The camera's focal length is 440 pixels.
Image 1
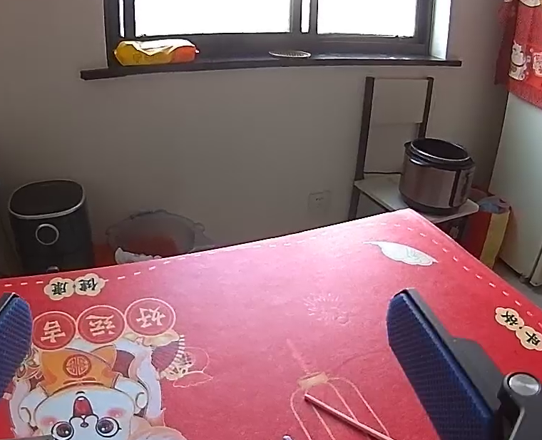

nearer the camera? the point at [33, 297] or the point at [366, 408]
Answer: the point at [366, 408]
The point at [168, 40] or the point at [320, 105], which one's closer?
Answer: the point at [168, 40]
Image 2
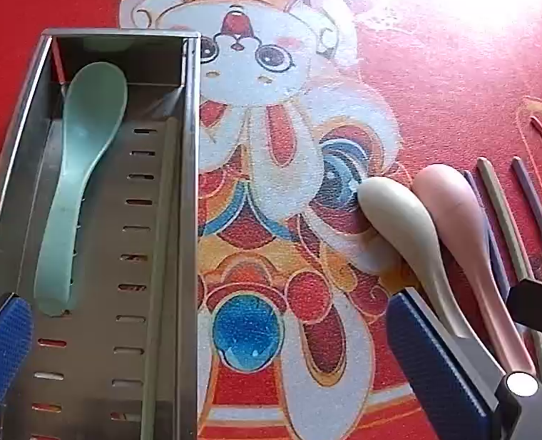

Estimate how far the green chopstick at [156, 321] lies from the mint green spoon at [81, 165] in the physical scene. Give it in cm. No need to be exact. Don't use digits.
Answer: nine centimetres
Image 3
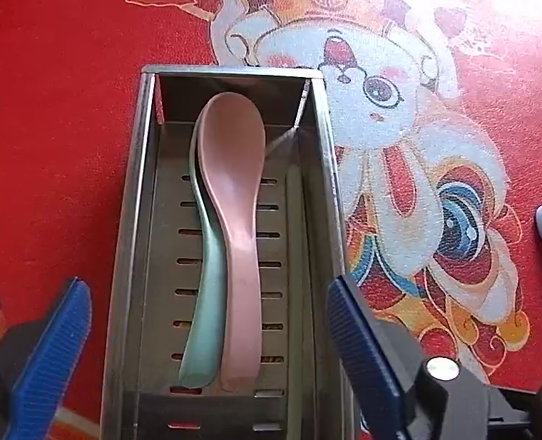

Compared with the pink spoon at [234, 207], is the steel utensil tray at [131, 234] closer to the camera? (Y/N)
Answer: Y
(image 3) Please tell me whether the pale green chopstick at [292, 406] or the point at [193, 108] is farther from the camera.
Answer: the point at [193, 108]
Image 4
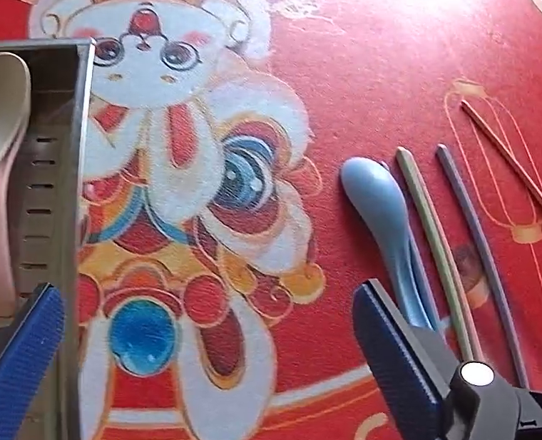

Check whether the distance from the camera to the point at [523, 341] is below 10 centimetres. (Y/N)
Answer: N
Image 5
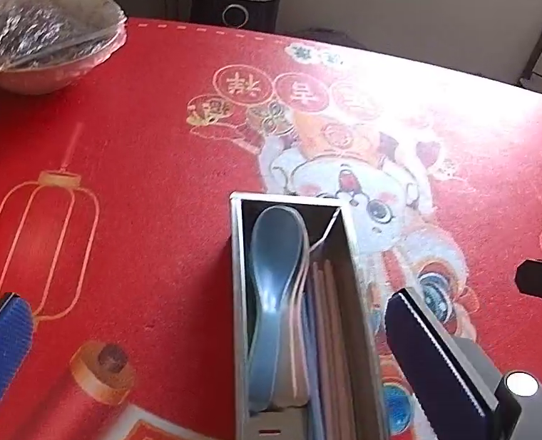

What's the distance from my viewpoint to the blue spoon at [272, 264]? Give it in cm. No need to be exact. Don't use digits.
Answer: thirty-two centimetres
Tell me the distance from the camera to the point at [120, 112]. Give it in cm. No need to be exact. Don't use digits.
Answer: forty-three centimetres
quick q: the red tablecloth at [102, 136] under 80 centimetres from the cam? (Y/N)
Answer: Y
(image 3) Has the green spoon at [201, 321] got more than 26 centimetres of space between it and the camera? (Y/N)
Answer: N
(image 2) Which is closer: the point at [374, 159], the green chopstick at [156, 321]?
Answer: the green chopstick at [156, 321]
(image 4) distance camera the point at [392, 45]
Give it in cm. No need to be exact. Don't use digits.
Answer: thirty-five centimetres
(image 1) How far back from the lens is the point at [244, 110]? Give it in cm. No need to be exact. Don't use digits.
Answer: one hundred forty-four centimetres
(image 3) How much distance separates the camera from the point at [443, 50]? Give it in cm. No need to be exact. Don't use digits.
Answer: thirty-two centimetres
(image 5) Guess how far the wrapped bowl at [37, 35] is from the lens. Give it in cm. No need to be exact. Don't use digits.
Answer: thirty-eight centimetres
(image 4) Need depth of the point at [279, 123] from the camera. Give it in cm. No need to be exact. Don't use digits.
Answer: twenty-eight centimetres
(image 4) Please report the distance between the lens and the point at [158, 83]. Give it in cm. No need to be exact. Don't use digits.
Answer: twenty-seven centimetres
